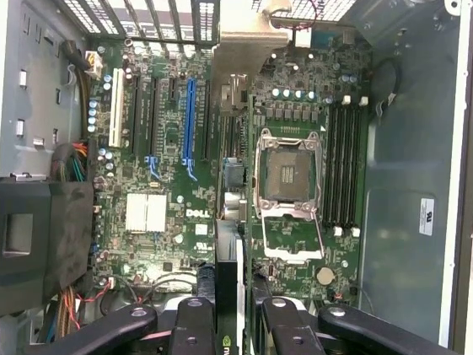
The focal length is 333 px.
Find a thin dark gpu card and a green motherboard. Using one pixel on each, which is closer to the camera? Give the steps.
Thin dark gpu card: at (230, 307), depth: about 12.9 cm
Green motherboard: at (165, 215), depth: about 37.3 cm
Comparison: 12.9 < 37.3
Answer: thin dark gpu card
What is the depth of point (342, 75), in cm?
38.1
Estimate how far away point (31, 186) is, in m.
0.250
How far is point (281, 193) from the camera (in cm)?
38.0
